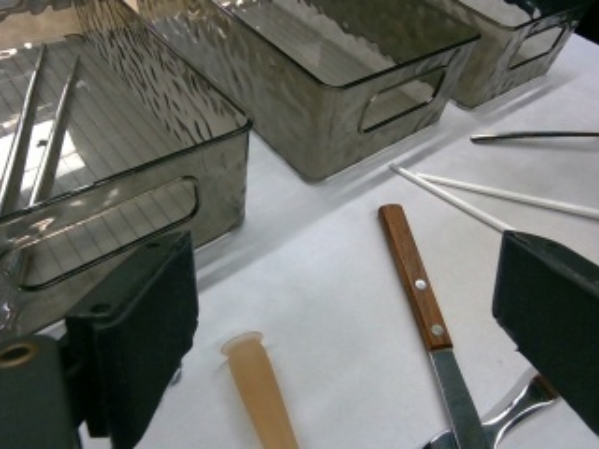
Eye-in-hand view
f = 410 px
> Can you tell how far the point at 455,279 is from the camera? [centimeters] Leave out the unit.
24.3
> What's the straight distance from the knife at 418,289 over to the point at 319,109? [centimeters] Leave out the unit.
11.7
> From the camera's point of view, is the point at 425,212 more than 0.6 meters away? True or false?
false
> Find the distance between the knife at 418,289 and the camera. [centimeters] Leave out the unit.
22.4
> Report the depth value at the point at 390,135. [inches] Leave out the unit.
11.9
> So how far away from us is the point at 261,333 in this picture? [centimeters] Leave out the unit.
19.2
